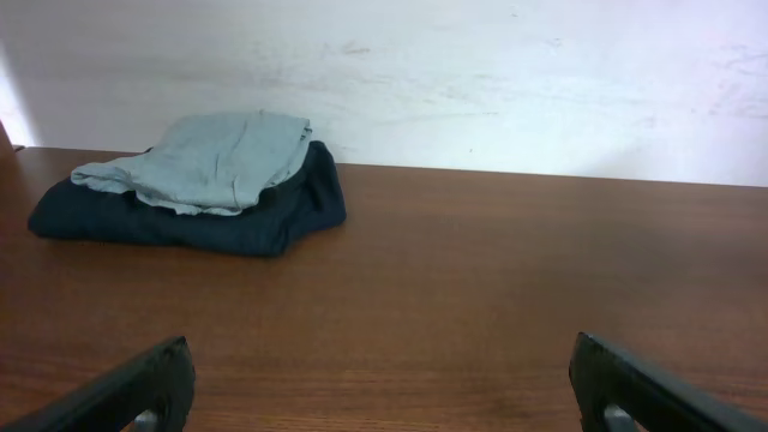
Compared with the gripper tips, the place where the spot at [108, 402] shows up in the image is lower.
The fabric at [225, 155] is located 39.0 cm from the end effector's fingertips.
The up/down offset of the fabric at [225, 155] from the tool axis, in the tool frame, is 5.5 cm down.
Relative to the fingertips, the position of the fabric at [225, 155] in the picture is higher.
